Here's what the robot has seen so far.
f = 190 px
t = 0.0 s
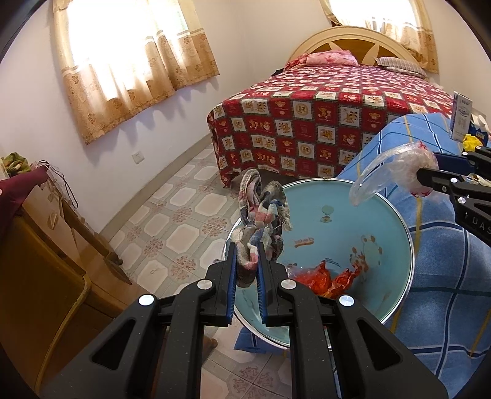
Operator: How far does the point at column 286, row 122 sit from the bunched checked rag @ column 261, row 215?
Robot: 74.2 cm
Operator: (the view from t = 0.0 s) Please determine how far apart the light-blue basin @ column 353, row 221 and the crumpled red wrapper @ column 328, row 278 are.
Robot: 12.1 cm
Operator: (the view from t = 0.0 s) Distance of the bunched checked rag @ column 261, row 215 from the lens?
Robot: 14.2 cm
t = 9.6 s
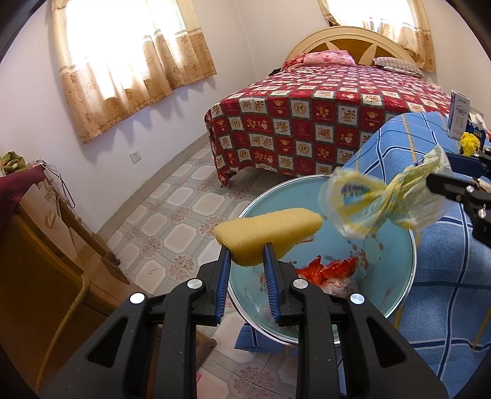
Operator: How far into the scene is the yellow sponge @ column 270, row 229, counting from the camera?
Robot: 12.7 cm
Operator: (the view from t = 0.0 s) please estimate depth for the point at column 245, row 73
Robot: 221.3 cm
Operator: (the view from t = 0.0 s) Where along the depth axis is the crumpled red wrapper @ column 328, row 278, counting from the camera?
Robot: 30.8 cm
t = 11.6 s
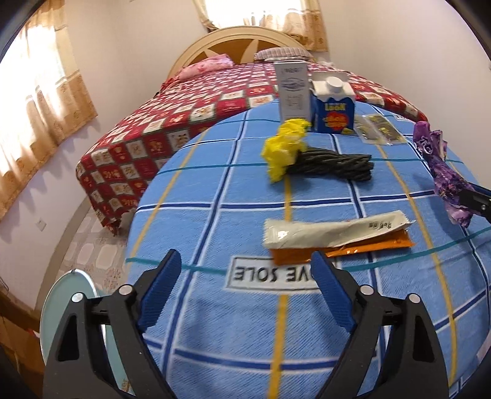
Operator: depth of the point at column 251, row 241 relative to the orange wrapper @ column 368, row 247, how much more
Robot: 3.9 cm
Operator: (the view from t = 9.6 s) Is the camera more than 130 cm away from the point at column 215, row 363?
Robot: no
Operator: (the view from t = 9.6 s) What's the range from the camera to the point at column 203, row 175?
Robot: 151.3 cm
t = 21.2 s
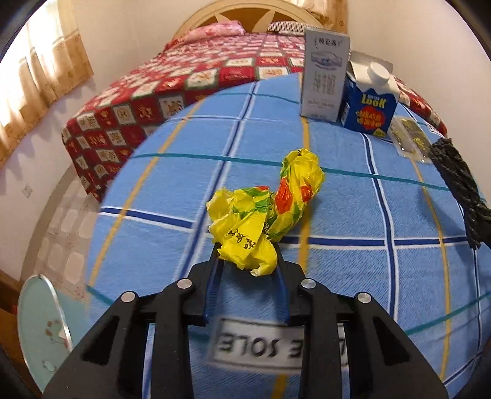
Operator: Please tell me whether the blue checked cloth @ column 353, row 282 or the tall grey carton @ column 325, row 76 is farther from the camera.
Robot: the tall grey carton
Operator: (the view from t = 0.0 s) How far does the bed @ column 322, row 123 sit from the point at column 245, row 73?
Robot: 215.8 cm
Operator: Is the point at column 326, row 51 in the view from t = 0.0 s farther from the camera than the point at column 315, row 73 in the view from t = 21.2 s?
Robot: yes
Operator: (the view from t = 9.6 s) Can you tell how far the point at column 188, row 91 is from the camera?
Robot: 159.9 cm
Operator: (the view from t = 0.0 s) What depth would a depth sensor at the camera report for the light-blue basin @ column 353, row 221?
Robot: 26.1 cm
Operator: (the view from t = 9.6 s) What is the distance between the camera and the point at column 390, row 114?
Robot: 48.8 cm
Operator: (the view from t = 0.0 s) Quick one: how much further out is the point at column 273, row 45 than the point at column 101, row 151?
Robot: 92.1 cm
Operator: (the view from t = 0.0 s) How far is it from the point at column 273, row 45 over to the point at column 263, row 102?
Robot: 218.3 cm
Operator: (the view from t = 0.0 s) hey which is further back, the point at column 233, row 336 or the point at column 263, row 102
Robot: the point at column 263, row 102
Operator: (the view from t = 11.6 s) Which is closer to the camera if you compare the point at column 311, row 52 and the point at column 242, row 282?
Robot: the point at column 242, row 282
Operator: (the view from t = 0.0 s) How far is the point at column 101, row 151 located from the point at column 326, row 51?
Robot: 266.5 cm
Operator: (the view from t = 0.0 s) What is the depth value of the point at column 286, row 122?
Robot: 76.8 cm
